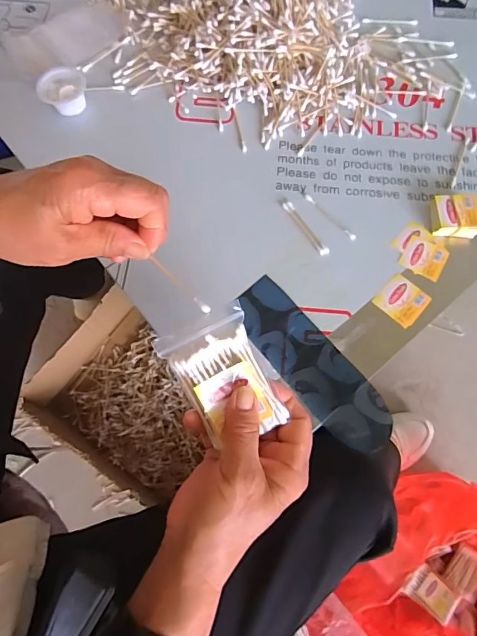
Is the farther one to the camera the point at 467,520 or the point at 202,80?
the point at 467,520

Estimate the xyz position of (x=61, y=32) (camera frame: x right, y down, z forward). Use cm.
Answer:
(-22.4, -36.3, 52.7)

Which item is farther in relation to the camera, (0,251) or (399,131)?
(399,131)

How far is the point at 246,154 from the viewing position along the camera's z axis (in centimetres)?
48.0

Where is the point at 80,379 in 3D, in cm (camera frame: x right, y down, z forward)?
(-30.8, 12.0, 83.8)

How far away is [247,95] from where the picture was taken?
1.596ft

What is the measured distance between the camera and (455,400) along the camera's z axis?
2.721 feet

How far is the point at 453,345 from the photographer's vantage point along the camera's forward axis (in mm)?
875

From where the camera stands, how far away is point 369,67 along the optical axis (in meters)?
0.509

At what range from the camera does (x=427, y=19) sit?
54.5 cm

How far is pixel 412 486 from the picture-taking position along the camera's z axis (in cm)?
70.2

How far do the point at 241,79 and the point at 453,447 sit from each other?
744 millimetres

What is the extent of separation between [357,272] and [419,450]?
491mm

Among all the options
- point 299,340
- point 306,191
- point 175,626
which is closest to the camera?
point 175,626

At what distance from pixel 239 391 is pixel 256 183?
27.5 cm

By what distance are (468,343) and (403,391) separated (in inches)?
7.33

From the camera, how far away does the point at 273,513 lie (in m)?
0.259

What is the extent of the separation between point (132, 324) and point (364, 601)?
0.620 metres

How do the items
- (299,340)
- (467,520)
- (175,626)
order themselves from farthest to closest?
1. (467,520)
2. (299,340)
3. (175,626)

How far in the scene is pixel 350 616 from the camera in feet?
1.991

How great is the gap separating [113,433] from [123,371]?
0.120 m

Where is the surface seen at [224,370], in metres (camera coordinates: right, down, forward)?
(-0.009, 0.035, 0.284)

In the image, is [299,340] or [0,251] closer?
[0,251]
